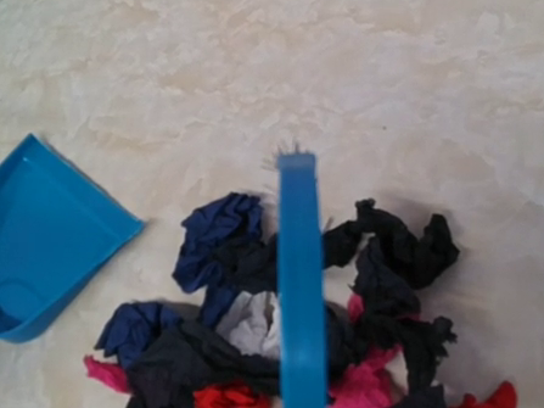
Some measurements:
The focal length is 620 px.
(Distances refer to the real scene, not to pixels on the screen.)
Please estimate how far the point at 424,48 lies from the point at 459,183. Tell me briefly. Around 9.4cm, point to point.
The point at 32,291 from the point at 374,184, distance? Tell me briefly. Just about 21.6cm.
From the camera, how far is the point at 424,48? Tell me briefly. Around 35.6cm.
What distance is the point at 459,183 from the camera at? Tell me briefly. 31.0cm from the camera.
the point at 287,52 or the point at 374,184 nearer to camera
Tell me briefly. The point at 374,184, I think.
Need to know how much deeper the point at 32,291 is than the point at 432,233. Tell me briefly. Around 7.8cm deeper.
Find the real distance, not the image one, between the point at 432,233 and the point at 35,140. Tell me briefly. approx 27.8cm
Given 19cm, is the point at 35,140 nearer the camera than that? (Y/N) N.
